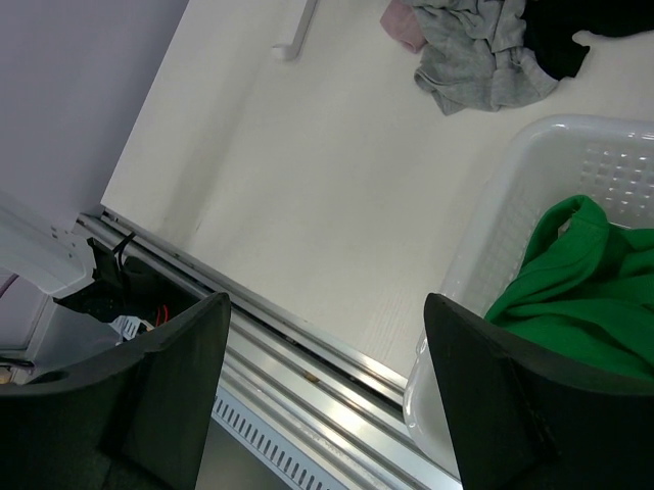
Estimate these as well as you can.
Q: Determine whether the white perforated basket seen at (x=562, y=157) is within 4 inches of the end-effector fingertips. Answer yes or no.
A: No
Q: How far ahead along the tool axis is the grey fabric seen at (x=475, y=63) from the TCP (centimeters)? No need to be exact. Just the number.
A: 33
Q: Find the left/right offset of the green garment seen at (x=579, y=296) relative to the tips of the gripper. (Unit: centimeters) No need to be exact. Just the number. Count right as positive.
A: 19
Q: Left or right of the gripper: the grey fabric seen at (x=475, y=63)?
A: right
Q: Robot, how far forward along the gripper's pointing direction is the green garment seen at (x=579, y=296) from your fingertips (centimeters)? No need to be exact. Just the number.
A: 9
